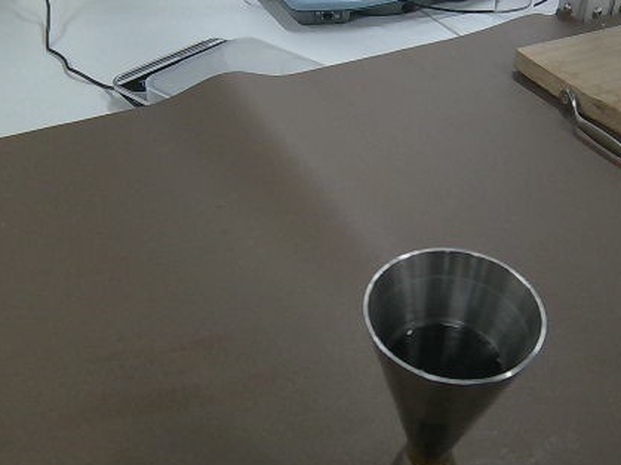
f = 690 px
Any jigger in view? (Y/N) Y.
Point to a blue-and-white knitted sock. I don't see any blue-and-white knitted sock in this image.
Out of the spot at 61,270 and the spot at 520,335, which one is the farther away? The spot at 61,270.
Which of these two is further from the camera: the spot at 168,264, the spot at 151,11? The spot at 151,11.
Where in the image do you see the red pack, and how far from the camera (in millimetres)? I'd need a view that shows the red pack, and this one doesn't.
